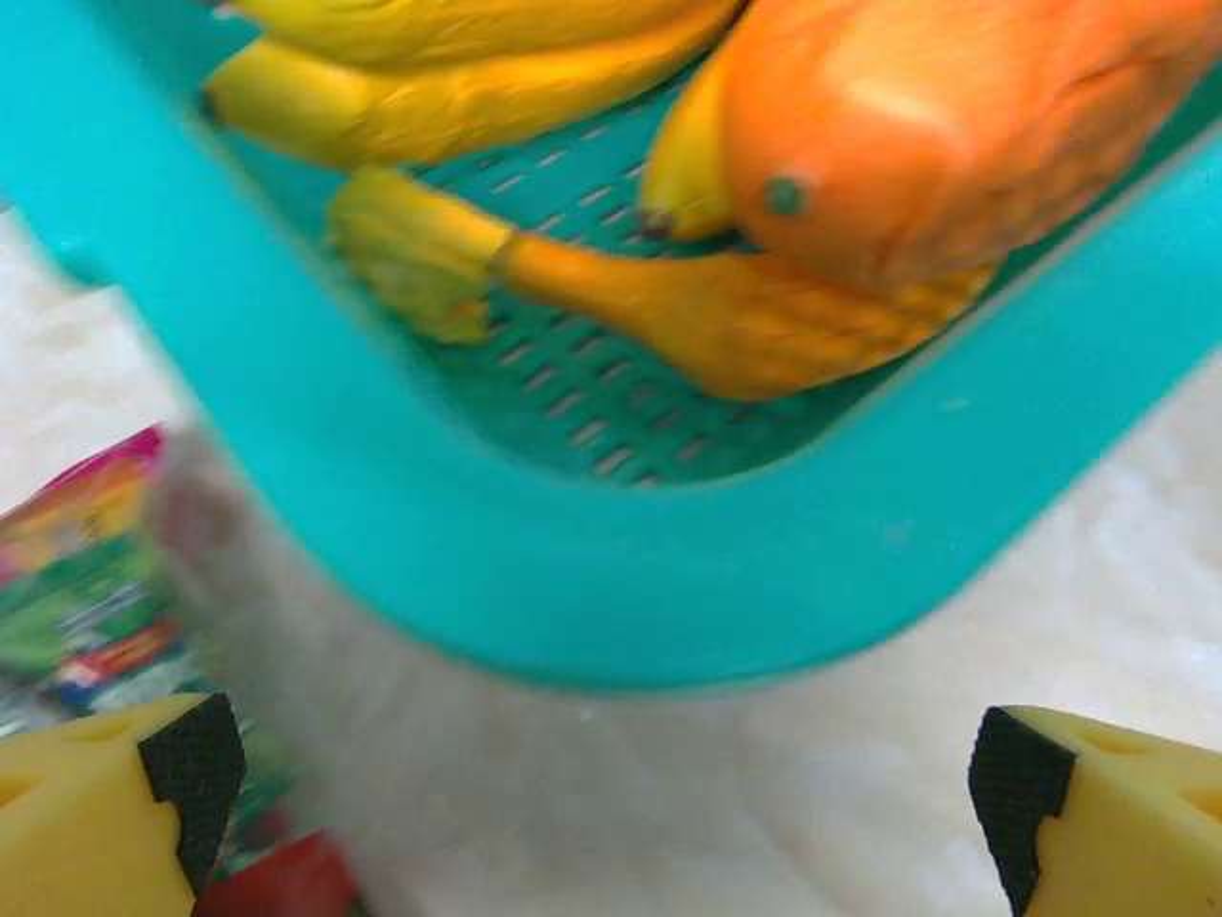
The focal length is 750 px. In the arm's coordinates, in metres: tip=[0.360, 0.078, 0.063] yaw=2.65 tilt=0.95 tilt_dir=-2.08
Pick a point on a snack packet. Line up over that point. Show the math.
Snack packet: at (77, 574)
Spot straight below the gripper: (604, 739)
Error right in the picture ≈ -0.089 m
Error up in the picture ≈ 0.028 m
Picture right, in the arm's axes = (cos(yaw), sin(yaw)) = (cos(2.65), sin(2.65)) = (-0.882, 0.472)
Picture up, in the arm's axes = (-sin(yaw), cos(yaw)) = (-0.472, -0.882)
Move = error right · picture right + error up · picture up = -0.089 · (-0.882, 0.472) + 0.028 · (-0.472, -0.882) = (0.065, -0.067) m
Goal = tip + move = (0.360, 0.078) + (0.065, -0.067) = (0.425, 0.011) m
Length of the move = √(0.065² + (-0.067)²) = 0.093 m
Already lined up (within 0.02 m)? 0.093 ≥ 0.02, so no
